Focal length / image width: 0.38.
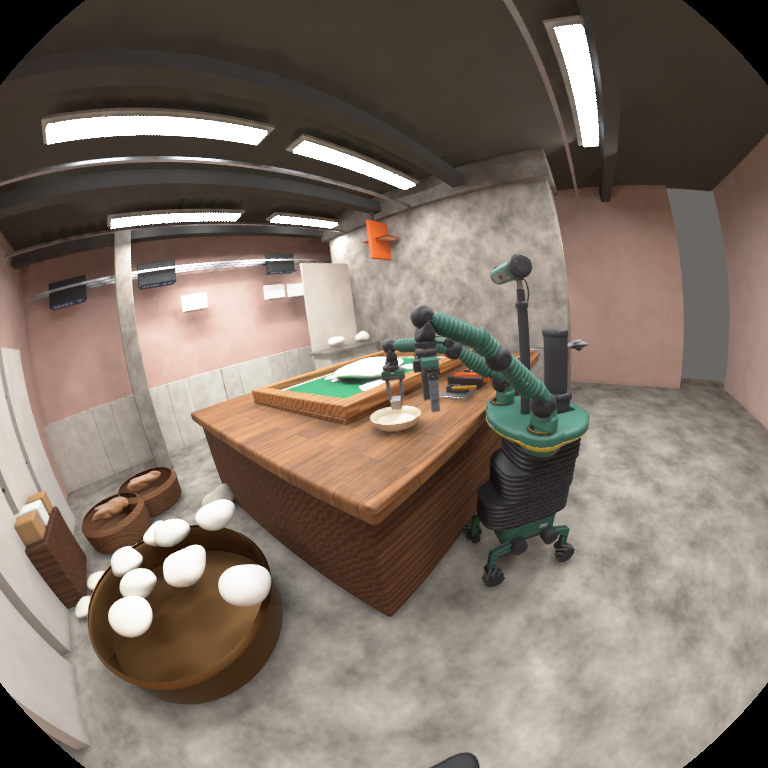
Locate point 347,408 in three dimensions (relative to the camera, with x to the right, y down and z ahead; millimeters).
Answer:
(-195, 131, 1556)

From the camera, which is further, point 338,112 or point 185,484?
point 185,484

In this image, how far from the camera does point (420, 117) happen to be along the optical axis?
194.6 centimetres

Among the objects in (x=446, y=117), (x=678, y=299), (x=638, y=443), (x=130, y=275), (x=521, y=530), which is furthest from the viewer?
(x=678, y=299)

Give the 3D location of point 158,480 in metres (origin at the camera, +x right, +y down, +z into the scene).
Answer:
(-2.601, 1.113, 2.555)

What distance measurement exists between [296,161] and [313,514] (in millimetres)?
3398

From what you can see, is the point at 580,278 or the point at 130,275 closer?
the point at 130,275

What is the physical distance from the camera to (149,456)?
3322 millimetres

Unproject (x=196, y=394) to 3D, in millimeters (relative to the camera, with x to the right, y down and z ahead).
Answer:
(-2936, 164, 3948)

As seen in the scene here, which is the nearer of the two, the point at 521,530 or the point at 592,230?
the point at 521,530

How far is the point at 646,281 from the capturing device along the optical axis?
3.11 meters

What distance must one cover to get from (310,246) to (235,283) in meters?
1.92

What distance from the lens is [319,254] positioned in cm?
578.1

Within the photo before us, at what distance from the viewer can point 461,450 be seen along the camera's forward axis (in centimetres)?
156.3

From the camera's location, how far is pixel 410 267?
161.16 inches

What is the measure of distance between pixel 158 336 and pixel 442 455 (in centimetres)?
445.9

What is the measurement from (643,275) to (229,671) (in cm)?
609.8

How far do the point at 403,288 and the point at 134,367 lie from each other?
389.0 centimetres

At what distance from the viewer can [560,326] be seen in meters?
3.01

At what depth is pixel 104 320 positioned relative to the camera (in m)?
2.77

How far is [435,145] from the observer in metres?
2.50

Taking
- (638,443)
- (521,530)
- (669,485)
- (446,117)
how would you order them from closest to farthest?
(521,530) → (669,485) → (446,117) → (638,443)

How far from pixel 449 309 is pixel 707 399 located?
440.3cm
